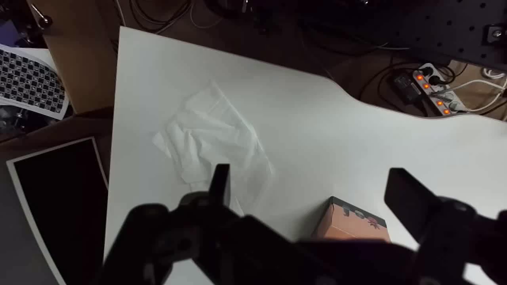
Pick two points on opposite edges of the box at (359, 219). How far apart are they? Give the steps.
Real size ≈ 12.7 cm
Edge pixels: (322, 217), (385, 221)
Size in pixels = √((385 - 322)² + (221 - 217)²) = 63 px
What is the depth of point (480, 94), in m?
1.07
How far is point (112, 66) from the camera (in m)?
1.20
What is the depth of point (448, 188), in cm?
54.5
